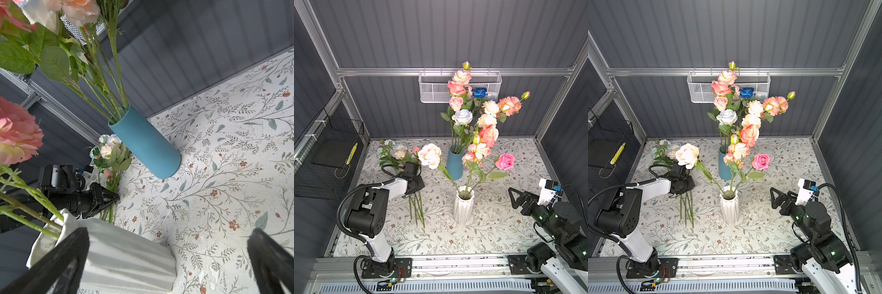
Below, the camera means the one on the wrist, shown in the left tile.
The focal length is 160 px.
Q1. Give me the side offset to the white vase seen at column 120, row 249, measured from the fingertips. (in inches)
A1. left by 2.7

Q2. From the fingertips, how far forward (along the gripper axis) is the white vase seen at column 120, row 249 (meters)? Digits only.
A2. 0.089

